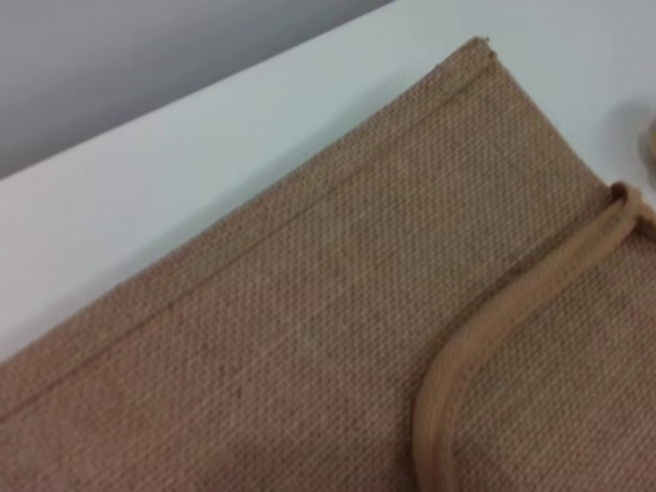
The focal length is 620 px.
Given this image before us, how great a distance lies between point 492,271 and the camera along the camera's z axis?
232 millimetres

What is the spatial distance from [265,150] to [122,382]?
11.2 cm

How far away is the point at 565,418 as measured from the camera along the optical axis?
0.722 feet

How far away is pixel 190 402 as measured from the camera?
197 millimetres

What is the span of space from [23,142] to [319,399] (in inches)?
6.72

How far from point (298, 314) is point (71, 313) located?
7.9 cm

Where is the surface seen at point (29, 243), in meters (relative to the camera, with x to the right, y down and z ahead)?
(-0.105, -0.002, 0.227)

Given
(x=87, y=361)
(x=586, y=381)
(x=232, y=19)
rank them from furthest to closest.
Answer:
1. (x=232, y=19)
2. (x=586, y=381)
3. (x=87, y=361)

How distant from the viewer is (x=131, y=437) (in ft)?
0.625

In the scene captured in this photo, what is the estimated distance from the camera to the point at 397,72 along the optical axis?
291 millimetres

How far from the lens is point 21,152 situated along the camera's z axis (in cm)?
27.1

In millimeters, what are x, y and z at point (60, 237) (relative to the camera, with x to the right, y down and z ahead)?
(-95, -4, 230)

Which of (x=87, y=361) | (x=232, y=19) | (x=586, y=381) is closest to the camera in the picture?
(x=87, y=361)

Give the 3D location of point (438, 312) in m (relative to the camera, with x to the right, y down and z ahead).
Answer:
(0.042, 0.023, 0.224)

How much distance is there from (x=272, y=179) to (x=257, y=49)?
0.331 feet

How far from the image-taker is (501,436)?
8.44 inches

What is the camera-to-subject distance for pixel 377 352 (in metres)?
0.215

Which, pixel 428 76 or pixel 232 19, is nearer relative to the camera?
pixel 428 76

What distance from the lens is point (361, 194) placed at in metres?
0.229

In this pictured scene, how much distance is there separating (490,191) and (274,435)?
12.1cm

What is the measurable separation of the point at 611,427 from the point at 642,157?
13.3 centimetres

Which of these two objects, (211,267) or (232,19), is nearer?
(211,267)
